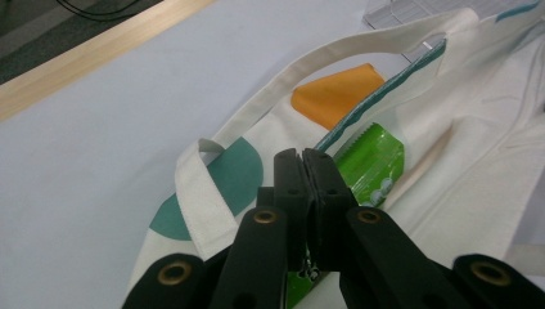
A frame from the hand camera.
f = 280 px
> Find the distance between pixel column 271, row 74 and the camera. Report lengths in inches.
13.4in
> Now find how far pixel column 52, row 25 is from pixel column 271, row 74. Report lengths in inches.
53.9in
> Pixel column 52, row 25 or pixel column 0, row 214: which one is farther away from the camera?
pixel column 52, row 25
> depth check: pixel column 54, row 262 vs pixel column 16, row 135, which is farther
pixel column 16, row 135
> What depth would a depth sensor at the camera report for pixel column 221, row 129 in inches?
11.8in
